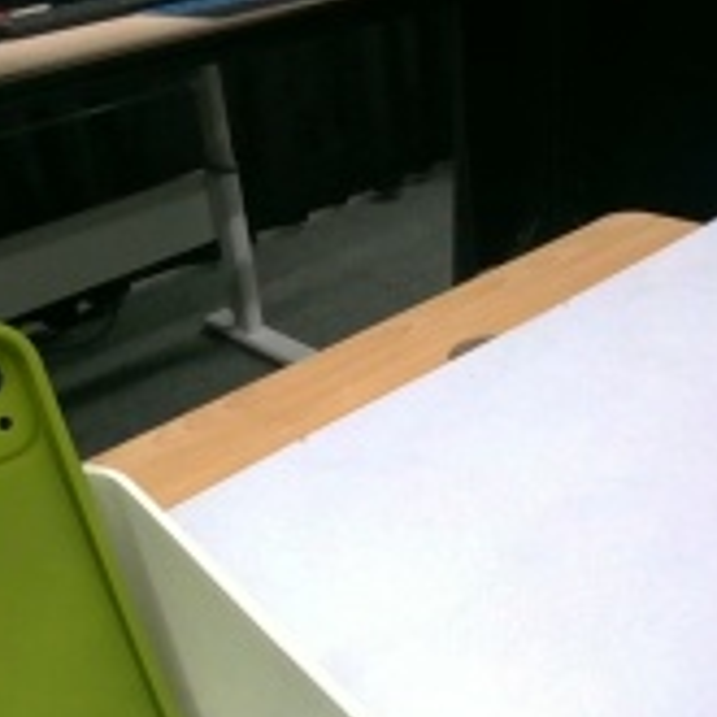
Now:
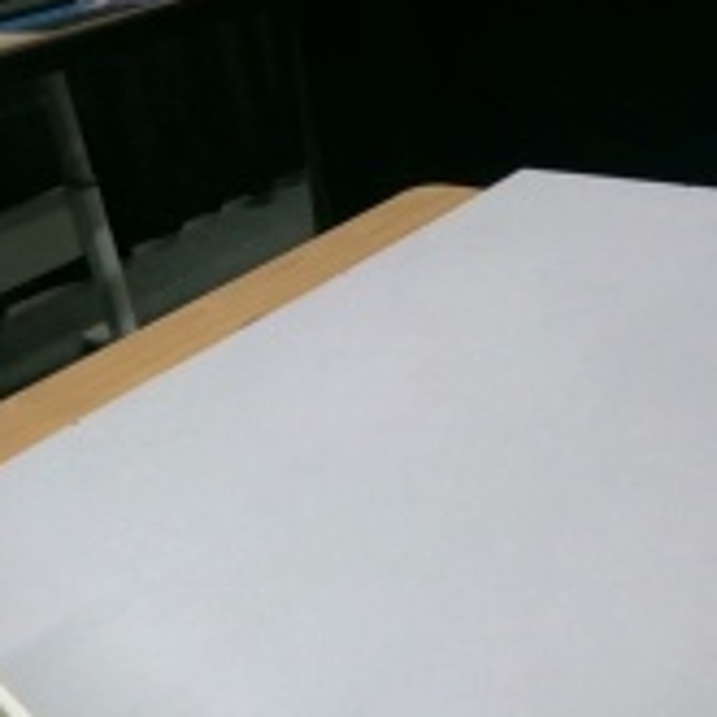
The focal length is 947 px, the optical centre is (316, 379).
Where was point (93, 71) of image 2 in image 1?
[238, 60]
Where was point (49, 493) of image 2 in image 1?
[287, 512]
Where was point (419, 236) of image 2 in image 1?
[638, 271]
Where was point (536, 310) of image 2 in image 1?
out of view
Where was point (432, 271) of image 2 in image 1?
[660, 309]
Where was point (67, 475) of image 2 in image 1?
[302, 495]
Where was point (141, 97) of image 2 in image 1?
[280, 86]
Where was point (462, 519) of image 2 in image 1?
out of view
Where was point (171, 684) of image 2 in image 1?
out of view
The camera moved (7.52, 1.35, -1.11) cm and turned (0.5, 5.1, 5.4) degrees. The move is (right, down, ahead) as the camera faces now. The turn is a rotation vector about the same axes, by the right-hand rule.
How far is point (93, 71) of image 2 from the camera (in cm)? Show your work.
Same point in image 1: (238, 60)
Lens distortion: small
Without the rotation = (238, 60) rotated by (-0.5, -5.1, -5.4) degrees = (123, 78)
Shift in x = 123 - 93 = 30 px
Pixels from centre = 123 - 316 = -193 px
Depth = (focal length · move right - pixels from centre · move ahead) / shift = (947 · 7.52 - (-193) · (-1.11)) / 30 = (7121.44 - 214.23) / 30 = 6907.21 / 30 = 230.2 cm
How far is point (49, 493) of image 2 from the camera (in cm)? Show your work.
Same point in image 1: (287, 512)
Lens distortion: small
Without the rotation = (287, 512) rotated by (-0.5, -5.1, -5.4) degrees = (215, 527)
Shift in x = 215 - 49 = 166 px
Pixels from centre = 215 - 316 = -101 px
Depth = (focal length · move right - pixels from centre · move ahead) / shift = (947 · 7.52 - (-101) · (-1.11)) / 166 = (7121.44 - 112.11) / 166 = 7009.33 / 166 = 42.2 cm
